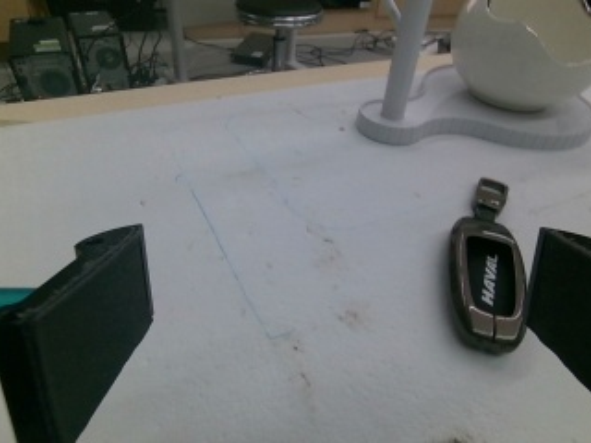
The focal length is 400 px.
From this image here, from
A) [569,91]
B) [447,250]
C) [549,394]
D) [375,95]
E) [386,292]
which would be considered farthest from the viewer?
[375,95]

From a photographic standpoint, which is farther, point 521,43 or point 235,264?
point 521,43

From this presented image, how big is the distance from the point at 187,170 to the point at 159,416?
0.176 meters

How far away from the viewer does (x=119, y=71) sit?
1.474 metres

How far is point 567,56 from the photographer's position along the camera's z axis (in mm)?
383

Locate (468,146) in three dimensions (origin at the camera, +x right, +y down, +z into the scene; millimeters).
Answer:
(152, -66, 350)

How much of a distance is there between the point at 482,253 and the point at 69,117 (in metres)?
0.365

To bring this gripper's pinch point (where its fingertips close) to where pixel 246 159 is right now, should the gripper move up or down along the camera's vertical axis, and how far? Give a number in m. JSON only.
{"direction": "up", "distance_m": 0.055}

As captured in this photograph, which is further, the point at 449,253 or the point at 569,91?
the point at 569,91

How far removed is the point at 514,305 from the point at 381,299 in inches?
2.55

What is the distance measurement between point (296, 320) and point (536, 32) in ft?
1.307

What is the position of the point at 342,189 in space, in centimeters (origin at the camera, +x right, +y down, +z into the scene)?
(3.4, -2.3, 28.8)

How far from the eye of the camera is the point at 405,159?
326 millimetres

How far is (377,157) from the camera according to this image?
1.063 ft

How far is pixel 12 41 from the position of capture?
4.209 feet

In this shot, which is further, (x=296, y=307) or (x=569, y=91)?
(x=569, y=91)

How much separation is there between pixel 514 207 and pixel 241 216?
0.195 m

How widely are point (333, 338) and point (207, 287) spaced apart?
0.230ft

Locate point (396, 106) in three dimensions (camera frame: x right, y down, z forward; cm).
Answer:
(8.6, -9.8, 34.0)

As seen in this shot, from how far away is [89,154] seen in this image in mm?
297

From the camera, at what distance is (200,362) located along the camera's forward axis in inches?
6.98

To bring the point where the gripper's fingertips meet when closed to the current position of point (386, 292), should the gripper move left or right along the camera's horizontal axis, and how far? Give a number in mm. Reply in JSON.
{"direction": "right", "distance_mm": 39}

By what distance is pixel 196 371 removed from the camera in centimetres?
17.4

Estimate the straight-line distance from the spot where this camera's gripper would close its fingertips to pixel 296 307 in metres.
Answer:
0.099

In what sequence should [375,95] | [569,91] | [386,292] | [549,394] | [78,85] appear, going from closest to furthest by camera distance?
[549,394] < [386,292] < [569,91] < [375,95] < [78,85]

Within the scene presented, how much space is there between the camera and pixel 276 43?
1.495 m

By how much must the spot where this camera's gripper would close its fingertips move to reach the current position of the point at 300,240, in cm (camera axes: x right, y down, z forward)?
(-0.7, 0.4, 12.9)
